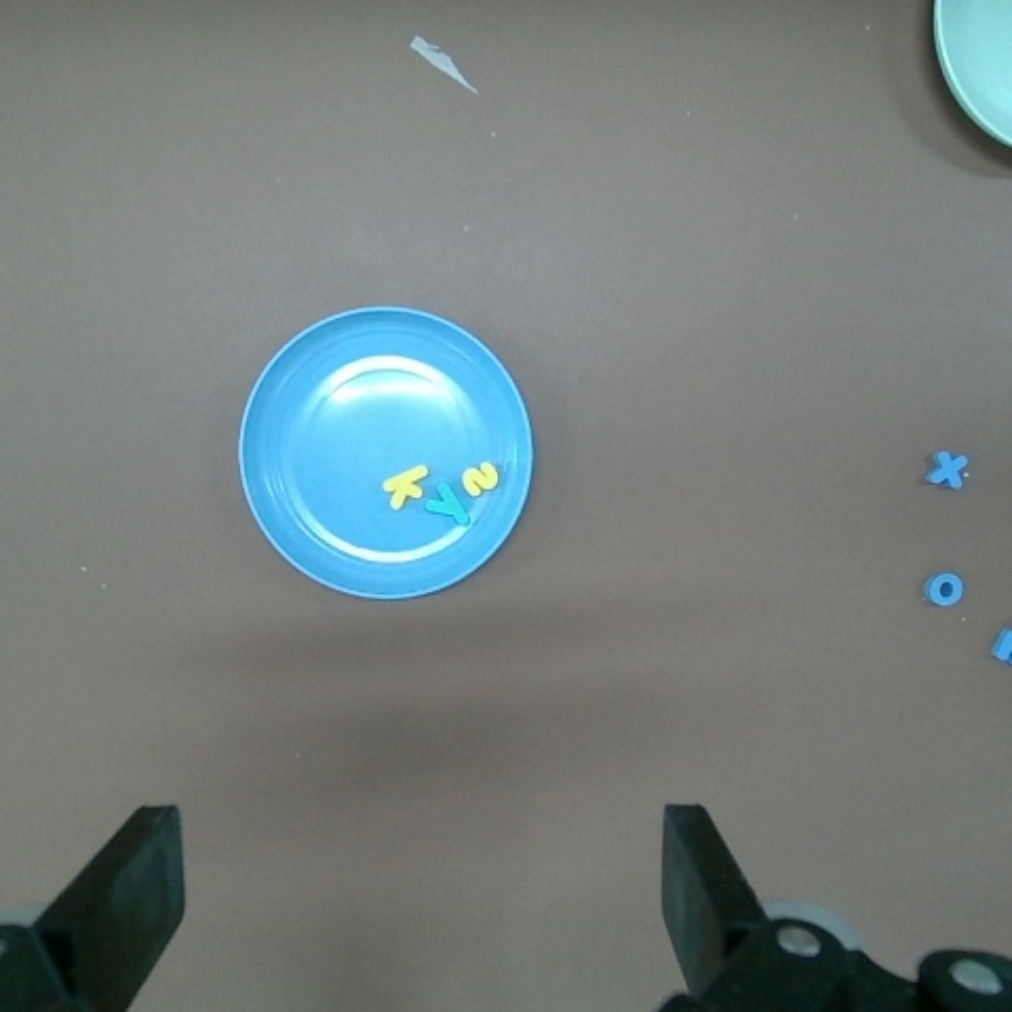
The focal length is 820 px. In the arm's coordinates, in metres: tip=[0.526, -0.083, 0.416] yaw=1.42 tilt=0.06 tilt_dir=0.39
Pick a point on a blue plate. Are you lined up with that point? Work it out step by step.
Blue plate: at (388, 426)
Spot straight below the gripper: (445, 523)
Error right in the picture: about -0.038 m
Error up in the picture: about 0.068 m
Picture right, in the arm's axes = (cos(yaw), sin(yaw)) = (cos(1.42), sin(1.42)) = (0.150, 0.989)
Picture up, in the arm's axes = (-sin(yaw), cos(yaw)) = (-0.989, 0.150)
Move = error right * picture right + error up * picture up = -0.038 * (0.150, 0.989) + 0.068 * (-0.989, 0.150) = (-0.073, -0.027) m
New position = tip + move = (0.526, -0.083) + (-0.073, -0.027) = (0.453, -0.110) m
Distance to move = sqrt((-0.073)^2 + (-0.027)^2) = 0.078 m
Lined up (within 0.02 m)? 0.078 >= 0.02, so no
